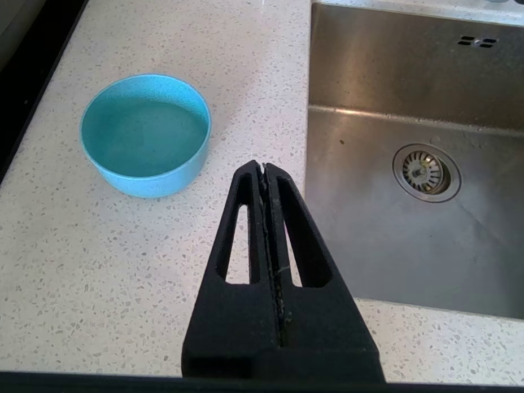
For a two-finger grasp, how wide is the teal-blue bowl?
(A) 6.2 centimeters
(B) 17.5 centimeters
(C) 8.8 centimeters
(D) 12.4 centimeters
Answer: (D) 12.4 centimeters
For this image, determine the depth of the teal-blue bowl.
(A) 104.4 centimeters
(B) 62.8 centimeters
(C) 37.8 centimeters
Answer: (C) 37.8 centimeters
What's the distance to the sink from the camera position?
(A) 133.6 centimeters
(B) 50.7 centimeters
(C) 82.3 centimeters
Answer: (B) 50.7 centimeters
